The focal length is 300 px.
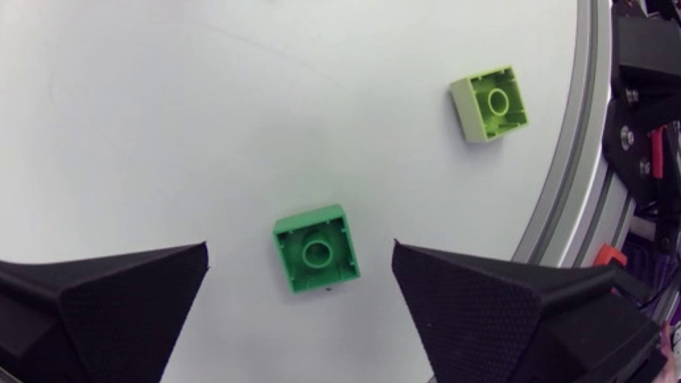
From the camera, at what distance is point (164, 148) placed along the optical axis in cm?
13.1

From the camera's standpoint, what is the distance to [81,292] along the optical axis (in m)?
0.04

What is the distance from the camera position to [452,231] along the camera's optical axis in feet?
0.52

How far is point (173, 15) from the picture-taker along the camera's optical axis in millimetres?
119

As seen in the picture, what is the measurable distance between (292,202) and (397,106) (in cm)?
7.0

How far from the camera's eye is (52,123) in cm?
11.8

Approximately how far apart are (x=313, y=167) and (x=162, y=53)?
3.91 inches

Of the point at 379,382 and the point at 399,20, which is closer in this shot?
the point at 399,20

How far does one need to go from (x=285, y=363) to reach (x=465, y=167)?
0.508ft

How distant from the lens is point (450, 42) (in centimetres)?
13.9

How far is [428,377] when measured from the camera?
177mm

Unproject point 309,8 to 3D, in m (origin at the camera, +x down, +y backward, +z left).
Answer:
(-0.090, -0.128, 0.013)

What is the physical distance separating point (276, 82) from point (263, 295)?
0.11m

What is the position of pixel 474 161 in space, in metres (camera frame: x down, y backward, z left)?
(-0.015, -0.152, -0.074)

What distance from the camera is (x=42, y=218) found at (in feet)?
0.41

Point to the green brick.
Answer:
(317, 248)

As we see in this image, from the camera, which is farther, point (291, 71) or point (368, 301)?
point (368, 301)
